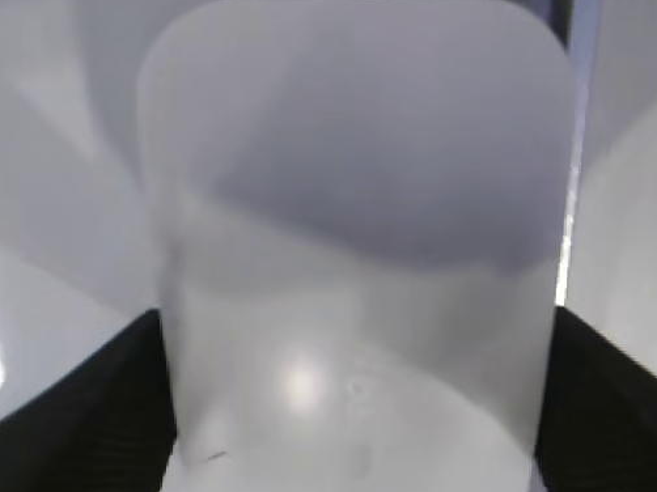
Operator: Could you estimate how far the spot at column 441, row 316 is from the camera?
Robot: The estimated depth of the spot at column 441, row 316 from the camera is 0.098 m.
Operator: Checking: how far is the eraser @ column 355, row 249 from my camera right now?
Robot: By my estimate, the eraser @ column 355, row 249 is 0.094 m from the camera.
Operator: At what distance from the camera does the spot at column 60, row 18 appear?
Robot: The distance between the lens and the spot at column 60, row 18 is 0.119 m.
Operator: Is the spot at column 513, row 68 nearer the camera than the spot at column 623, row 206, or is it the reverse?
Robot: Of the spot at column 513, row 68 and the spot at column 623, row 206, the one in front from the camera's view is the spot at column 513, row 68.
